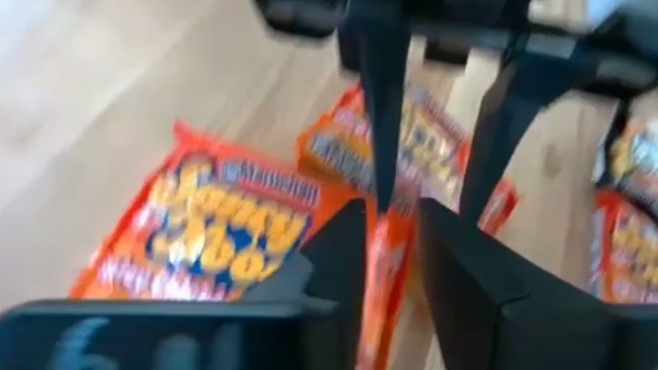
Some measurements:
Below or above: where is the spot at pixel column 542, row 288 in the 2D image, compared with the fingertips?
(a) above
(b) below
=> b
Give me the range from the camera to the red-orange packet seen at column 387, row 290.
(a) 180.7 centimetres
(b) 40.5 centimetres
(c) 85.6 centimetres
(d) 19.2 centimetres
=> d
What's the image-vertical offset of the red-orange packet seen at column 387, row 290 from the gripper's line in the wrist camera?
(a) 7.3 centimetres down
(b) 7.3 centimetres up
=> a
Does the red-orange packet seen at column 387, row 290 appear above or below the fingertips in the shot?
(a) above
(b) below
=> b
